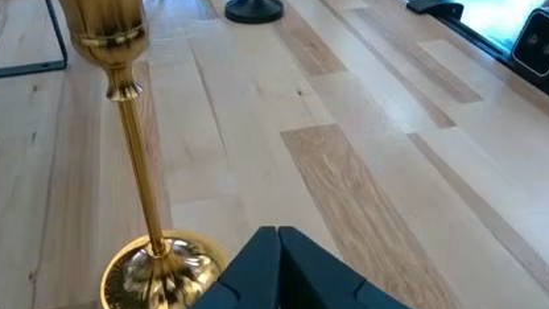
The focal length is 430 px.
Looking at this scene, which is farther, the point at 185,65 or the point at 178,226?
the point at 185,65

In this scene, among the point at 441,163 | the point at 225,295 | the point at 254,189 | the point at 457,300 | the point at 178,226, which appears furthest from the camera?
the point at 441,163

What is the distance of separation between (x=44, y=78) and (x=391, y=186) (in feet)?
1.07

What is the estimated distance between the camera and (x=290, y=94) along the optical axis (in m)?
0.38

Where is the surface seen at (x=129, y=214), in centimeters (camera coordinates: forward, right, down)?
(25.9, -9.0, 3.8)

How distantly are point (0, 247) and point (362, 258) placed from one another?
8.22 inches

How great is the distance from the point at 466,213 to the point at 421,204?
0.03m

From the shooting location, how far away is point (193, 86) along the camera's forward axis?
38.2 cm

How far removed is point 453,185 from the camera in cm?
29.0

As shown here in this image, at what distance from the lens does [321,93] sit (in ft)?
1.24

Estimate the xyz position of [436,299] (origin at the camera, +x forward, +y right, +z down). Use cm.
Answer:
(22.1, 8.2, 7.4)

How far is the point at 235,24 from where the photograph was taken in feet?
1.62

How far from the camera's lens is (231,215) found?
0.26m

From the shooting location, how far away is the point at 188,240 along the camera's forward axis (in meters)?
0.24

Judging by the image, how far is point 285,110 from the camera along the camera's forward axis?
0.36m

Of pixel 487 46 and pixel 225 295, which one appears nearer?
pixel 225 295

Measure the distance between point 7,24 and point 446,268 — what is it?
1.747 feet

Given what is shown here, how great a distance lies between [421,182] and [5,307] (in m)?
0.26

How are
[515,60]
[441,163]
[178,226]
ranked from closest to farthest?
1. [178,226]
2. [441,163]
3. [515,60]

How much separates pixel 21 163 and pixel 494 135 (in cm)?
35.1

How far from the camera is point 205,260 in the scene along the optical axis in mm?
224

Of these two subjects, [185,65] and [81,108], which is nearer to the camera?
[81,108]

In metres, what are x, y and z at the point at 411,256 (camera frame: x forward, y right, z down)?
(0.242, 0.076, 0.057)
